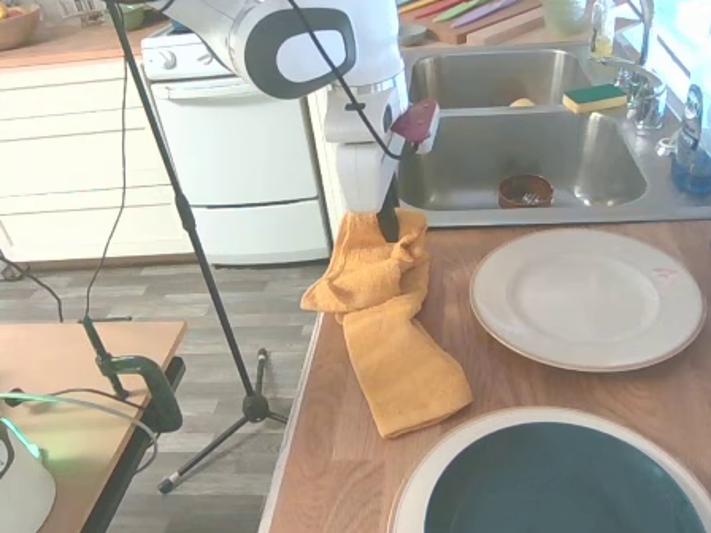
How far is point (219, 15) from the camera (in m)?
0.644
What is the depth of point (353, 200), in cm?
65.9
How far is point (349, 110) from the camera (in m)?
0.644
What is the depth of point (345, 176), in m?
0.648
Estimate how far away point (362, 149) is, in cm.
63.7
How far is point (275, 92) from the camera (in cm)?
59.8
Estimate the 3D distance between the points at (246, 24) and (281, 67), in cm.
5.2
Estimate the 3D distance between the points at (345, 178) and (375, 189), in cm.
3.4
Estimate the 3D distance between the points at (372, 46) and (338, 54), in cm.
4.5
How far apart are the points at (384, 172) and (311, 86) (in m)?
0.133
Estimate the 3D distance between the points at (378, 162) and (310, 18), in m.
0.155
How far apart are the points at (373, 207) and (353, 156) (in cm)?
6.0
